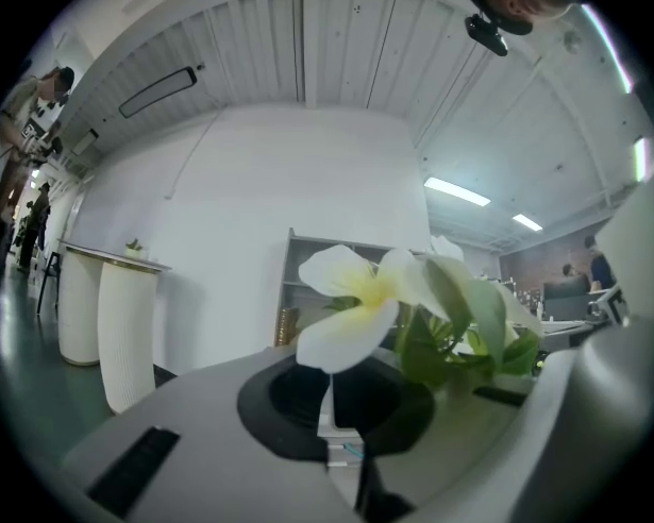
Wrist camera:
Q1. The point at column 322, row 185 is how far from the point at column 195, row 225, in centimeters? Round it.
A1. 88 centimeters

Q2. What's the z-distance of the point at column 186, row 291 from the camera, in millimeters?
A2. 768 millimeters

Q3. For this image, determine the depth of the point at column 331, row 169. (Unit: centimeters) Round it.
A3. 103 centimeters

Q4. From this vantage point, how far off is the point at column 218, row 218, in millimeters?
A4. 886 millimeters

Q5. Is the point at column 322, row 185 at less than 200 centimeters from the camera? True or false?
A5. true

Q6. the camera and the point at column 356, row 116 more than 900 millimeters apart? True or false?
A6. true

